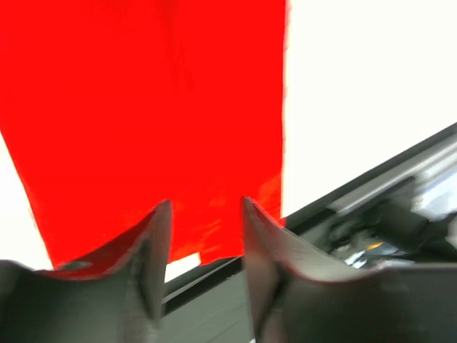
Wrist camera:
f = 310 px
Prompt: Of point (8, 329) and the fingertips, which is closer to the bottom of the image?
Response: point (8, 329)

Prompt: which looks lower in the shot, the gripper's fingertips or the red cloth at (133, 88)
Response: the gripper's fingertips

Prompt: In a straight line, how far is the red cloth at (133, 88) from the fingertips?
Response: 114 millimeters

